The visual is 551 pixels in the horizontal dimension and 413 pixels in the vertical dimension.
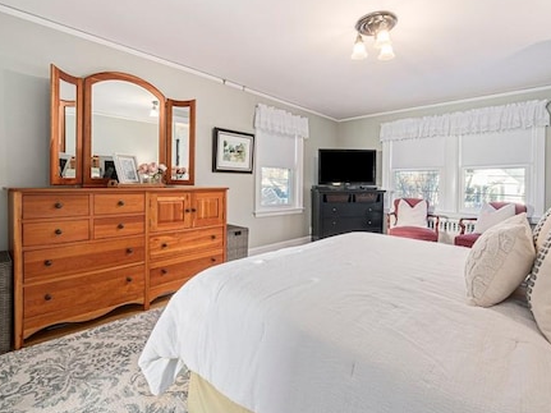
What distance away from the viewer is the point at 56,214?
2.09m

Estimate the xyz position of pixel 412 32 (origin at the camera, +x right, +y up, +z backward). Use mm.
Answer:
(1141, 1457, -2287)

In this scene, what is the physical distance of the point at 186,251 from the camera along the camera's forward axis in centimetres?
286

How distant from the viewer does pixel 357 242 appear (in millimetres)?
2069

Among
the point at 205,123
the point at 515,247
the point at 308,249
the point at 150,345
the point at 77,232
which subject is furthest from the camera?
the point at 205,123

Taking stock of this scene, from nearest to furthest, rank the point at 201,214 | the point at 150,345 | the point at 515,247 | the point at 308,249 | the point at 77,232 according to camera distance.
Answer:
the point at 515,247 → the point at 150,345 → the point at 308,249 → the point at 77,232 → the point at 201,214

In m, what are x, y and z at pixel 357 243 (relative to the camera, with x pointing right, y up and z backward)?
(0.57, -0.24, -2.03)

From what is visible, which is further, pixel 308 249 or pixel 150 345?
pixel 308 249

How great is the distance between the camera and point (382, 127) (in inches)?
191

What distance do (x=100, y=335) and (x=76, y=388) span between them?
56 centimetres

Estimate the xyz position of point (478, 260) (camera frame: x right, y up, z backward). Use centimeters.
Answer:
(77, -20, -110)

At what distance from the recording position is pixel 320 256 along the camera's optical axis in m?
1.68

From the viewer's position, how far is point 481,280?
106 cm

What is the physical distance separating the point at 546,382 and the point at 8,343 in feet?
8.98

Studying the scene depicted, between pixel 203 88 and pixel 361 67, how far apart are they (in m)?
1.83

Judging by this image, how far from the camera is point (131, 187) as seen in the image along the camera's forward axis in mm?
2525

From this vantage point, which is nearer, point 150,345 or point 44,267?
point 150,345

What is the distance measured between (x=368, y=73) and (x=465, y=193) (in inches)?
94.2

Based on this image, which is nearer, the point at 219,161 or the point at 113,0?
the point at 113,0

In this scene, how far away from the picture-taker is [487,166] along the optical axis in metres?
3.95

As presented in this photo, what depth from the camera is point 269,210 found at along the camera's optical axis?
4.37 m

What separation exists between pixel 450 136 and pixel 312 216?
242 centimetres

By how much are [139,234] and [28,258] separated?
2.40 feet
